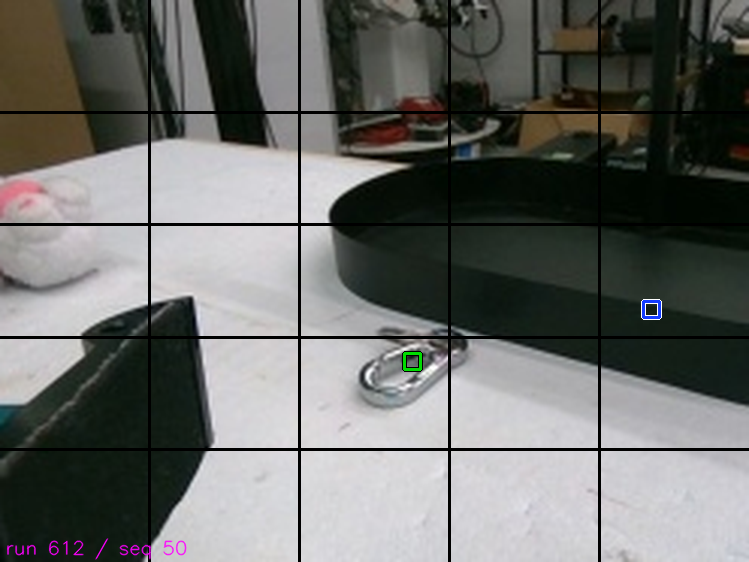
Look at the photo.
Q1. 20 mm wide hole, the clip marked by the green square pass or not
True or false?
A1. False

